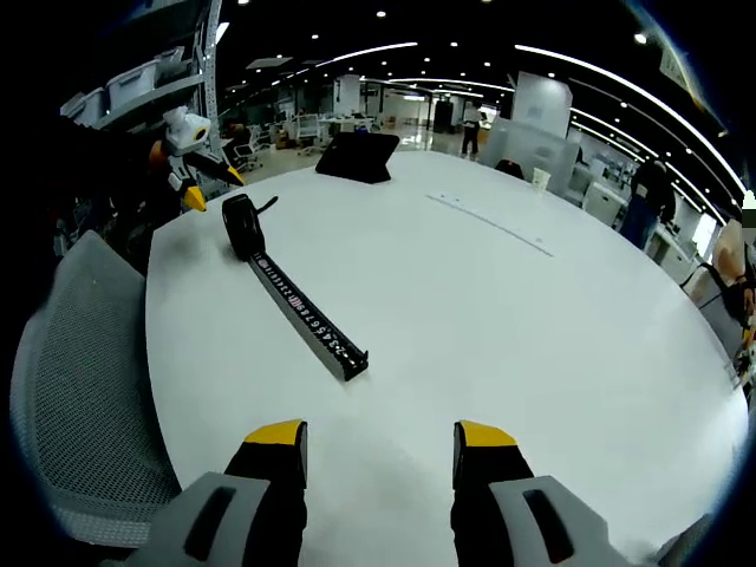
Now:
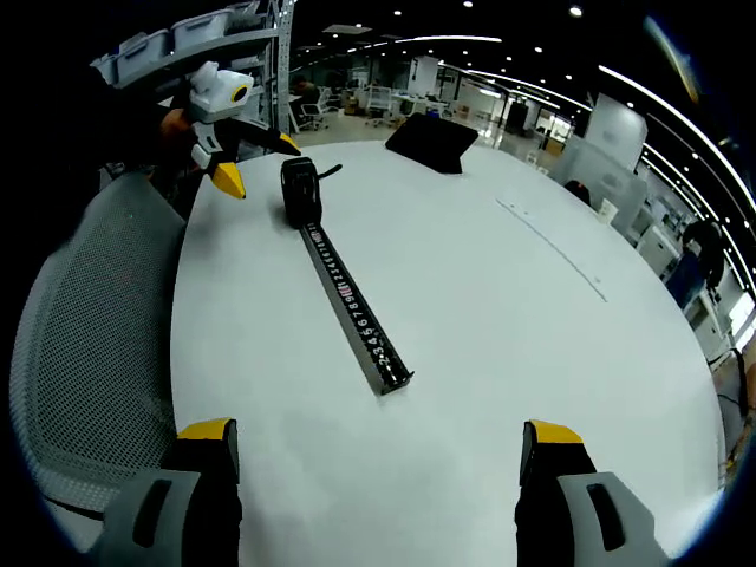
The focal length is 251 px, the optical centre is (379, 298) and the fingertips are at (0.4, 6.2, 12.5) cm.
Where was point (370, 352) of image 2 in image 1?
[326, 346]
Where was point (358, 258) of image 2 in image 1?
[303, 273]
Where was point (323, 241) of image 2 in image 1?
[269, 266]
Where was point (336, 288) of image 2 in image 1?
[287, 301]
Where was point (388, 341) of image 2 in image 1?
[340, 334]
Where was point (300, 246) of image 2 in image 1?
[250, 274]
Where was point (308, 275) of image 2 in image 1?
[261, 297]
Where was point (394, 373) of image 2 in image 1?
[351, 358]
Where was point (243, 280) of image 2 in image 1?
[206, 311]
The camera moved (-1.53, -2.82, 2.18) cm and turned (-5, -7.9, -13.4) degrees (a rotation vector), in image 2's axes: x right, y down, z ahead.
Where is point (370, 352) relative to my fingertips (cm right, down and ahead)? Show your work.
Same point in image 1: (326, 346)
Lens distortion: small
Without the rotation = (326, 346) rotated by (5, 7.9, 13.4) degrees = (355, 314)
Shift in y = 314 − 352 = -38 px
Pixels from centre = 314 − 298 = 16 px
Depth = (focal length × move down − pixels from centre × move ahead) / shift = (251 × (-2.82) − 16 × 2.18) / (-38) = (-707.82 − 34.88) / (-38) = -742.7 / (-38) = 19.5 cm
Right of the camera = (x − centre x) × depth / focal length = (370 − 379) × 19.5 / 251 = -0.7 cm
Down from the camera = (y − centre y) × depth / focal length = (352 − 298) × 19.5 / 251 = 4.2 cm
Offset = (right, down, depth) − fingertips = (-0.7, 4.2, 19.5) − (0.4, 6.2, 12.5) = (-1.1, -2.0, 7.0) cm
Is that point where the fingertips would close? no
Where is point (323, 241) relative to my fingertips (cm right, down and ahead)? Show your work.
Same point in image 1: (269, 266)
Lens distortion: too large to triangulate
Depth by eye ≈ 28.2 cm
Right of the camera ≈ -6.6 cm
Down from the camera ≈ -6.6 cm
Offset = (right, down, depth) − fingertips = (-6.6, -6.6, 28.2) − (0.4, 6.2, 12.5) = (-7.0, -12.8, 15.7) cm
Is that point where the fingertips would close? no
